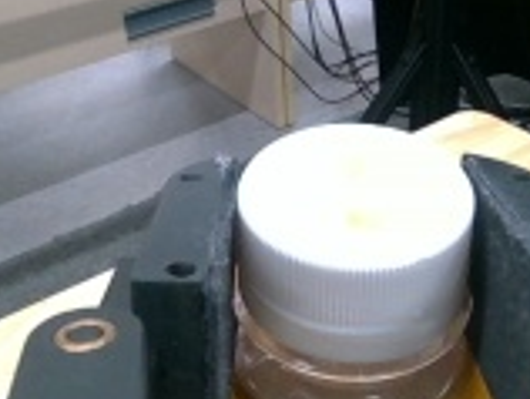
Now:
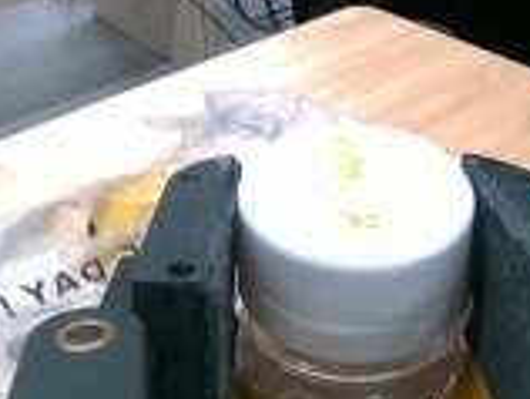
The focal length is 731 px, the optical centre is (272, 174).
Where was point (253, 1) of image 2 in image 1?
[332, 49]
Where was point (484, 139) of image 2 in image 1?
out of view
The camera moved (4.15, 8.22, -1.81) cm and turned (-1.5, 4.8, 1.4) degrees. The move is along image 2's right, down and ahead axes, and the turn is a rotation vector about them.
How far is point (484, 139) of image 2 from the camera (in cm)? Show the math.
In image 1: out of view, so can't triangulate
Depth by eye ~ 52.0 cm
